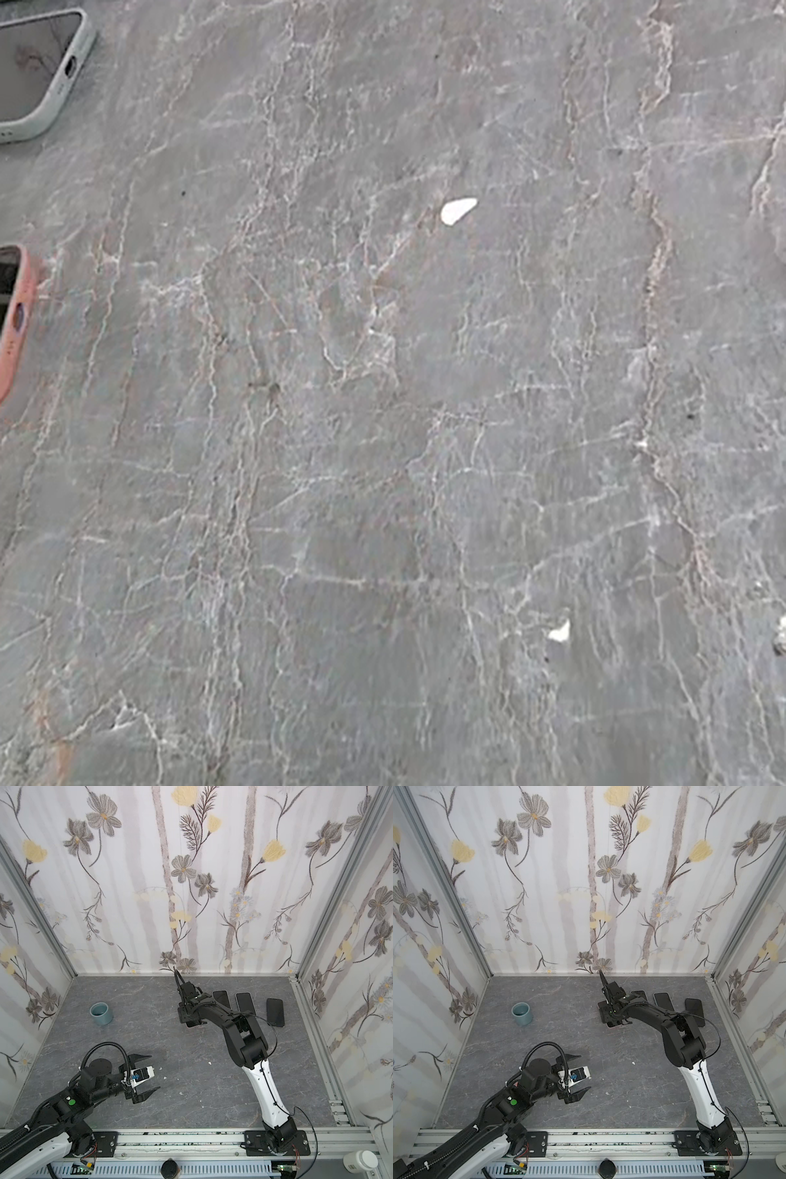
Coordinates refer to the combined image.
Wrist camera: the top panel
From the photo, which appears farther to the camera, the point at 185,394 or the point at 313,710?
the point at 185,394

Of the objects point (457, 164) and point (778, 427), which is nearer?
point (778, 427)

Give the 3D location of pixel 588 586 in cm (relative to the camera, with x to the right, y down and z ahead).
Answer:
(4.7, 4.2, 24.3)

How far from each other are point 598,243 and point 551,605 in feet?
0.343

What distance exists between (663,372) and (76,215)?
25.0 cm

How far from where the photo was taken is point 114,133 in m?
0.414

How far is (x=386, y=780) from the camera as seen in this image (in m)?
0.238

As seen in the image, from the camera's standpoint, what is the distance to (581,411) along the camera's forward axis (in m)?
0.267

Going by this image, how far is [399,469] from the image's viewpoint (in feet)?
0.911

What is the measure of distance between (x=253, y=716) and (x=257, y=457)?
7.2cm

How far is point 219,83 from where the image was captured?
403mm

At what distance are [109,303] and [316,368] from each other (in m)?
0.100

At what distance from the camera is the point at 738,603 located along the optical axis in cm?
22.9

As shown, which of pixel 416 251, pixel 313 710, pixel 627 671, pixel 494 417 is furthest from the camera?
pixel 416 251

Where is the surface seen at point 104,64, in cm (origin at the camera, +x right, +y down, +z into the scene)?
(-13.8, -14.8, 44.5)

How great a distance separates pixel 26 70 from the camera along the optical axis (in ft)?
1.469

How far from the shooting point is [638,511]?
0.813ft
